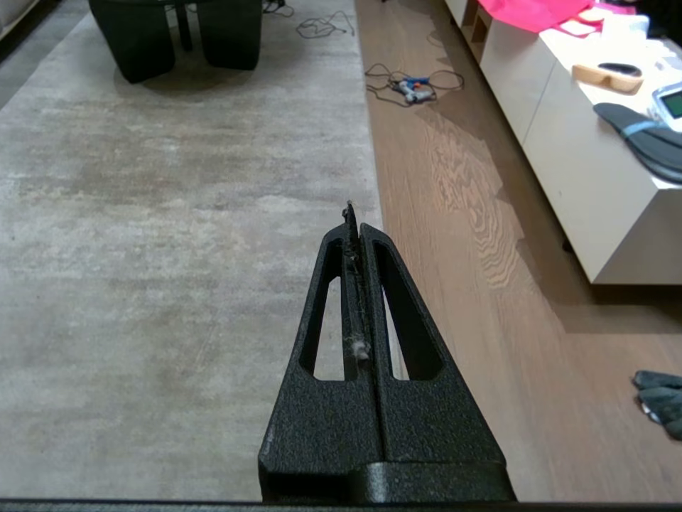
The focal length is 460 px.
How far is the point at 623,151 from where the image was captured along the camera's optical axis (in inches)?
40.10

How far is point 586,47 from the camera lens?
127.4 centimetres

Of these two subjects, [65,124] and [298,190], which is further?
[65,124]

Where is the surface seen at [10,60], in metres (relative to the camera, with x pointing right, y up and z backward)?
(-1.459, 0.864, -1.963)

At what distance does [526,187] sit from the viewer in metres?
1.56

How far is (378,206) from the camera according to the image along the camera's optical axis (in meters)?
1.44

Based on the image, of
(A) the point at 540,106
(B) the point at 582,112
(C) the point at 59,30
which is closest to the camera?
(B) the point at 582,112

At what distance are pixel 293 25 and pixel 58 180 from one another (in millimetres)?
1456

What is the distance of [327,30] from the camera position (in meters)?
2.32

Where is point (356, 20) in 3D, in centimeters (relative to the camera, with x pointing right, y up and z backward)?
(8.2, 123.6, -244.3)

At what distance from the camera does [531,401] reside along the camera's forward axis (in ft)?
3.41

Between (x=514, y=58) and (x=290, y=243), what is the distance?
38.79 inches

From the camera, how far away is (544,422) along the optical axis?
100.5 cm

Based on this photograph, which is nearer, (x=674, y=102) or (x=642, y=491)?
(x=642, y=491)

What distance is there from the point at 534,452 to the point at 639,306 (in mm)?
546

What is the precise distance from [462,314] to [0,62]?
2.19 meters

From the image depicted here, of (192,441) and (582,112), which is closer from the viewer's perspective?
(192,441)

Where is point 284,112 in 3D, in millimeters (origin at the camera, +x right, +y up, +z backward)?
(-219, 556, -1787)

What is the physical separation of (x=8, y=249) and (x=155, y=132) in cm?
64.5

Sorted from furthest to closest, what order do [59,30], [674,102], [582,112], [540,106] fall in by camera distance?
[59,30] > [540,106] > [582,112] > [674,102]

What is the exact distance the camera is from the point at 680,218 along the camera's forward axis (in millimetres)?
993

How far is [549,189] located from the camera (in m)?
1.34

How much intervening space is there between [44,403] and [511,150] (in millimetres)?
1616
